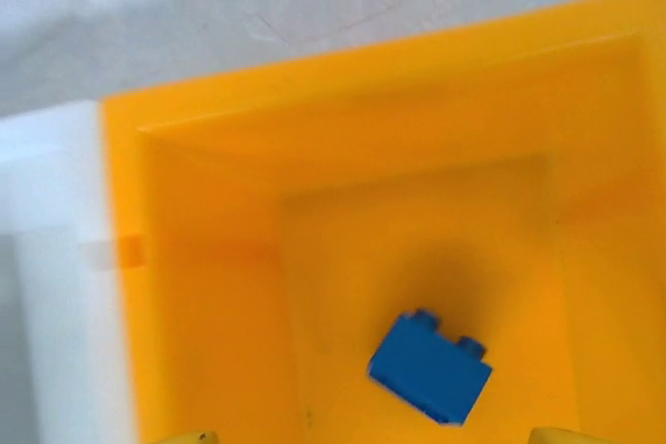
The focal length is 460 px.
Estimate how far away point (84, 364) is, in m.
0.190
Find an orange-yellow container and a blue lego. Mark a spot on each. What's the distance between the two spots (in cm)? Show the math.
Orange-yellow container: pixel (508, 175), depth ≈ 15.7 cm
Blue lego: pixel (441, 375), depth ≈ 13.1 cm
Offset in the image plane ≈ 6.9 cm
Depth offset = 15.7 - 13.1 = 2.6 cm
Distance = √(offset in the image plane² + depth offset²) = √(6.9² + 2.6²) = 7.4 cm
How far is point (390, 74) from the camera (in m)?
0.089
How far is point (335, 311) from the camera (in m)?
0.168
